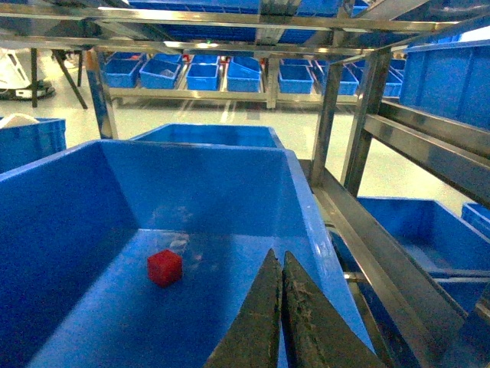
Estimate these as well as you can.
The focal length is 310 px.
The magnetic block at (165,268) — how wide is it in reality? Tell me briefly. 0.047 m or so.
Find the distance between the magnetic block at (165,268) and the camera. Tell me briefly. Looks like 0.421 m.
